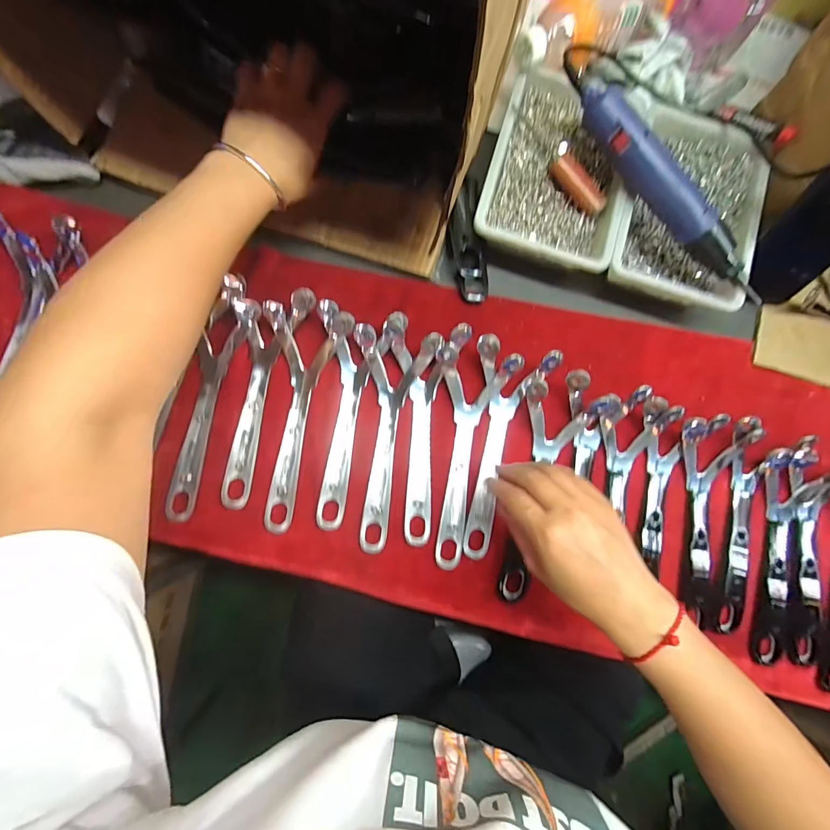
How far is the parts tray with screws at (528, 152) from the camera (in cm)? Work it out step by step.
Edge pixels: (564, 79), (511, 252)
Physical span parallel to the image plane: about 19.3 cm
Apparent span = sqrt((564 - 511)^2 + (252 - 79)^2) = 181 px
Focal length: about 400 px
Depth = focal length * physical span / apparent span = 400 * 19.3 / 181 = 42.7 cm
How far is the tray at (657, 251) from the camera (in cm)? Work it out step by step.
Edge pixels: (709, 120), (672, 303)
Physical span parallel to the image plane: about 20.3 cm
Apparent span = sqrt((709 - 672)^2 + (303 - 120)^2) = 187 px
Depth = focal length * physical span / apparent span = 400 * 20.3 / 187 = 43.4 cm
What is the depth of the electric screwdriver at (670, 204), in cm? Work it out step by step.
Edge pixels: (585, 80), (760, 303)
Physical span parallel to the image plane: about 28.0 cm
Apparent span = sqrt((760 - 585)^2 + (303 - 80)^2) = 283 px
Depth = focal length * physical span / apparent span = 400 * 28.0 / 283 = 39.6 cm
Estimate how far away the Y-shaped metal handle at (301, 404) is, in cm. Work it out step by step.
Edge pixels: (335, 304), (266, 527)
Physical span parallel to the image plane: about 23.4 cm
Apparent span = sqrt((335 - 266)^2 + (527 - 304)^2) = 233 px
Depth = focal length * physical span / apparent span = 400 * 23.4 / 233 = 40.2 cm
